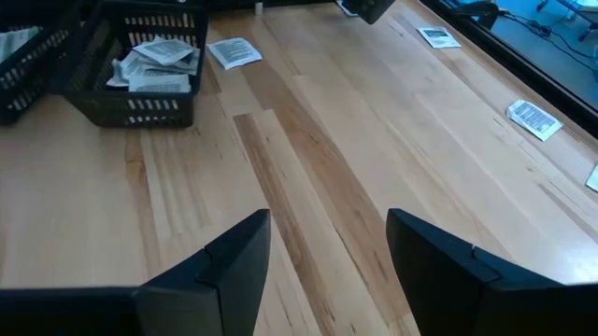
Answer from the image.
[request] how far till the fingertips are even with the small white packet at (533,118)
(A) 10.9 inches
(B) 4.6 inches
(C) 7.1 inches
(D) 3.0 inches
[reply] A
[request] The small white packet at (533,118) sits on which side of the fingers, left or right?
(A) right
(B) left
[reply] A
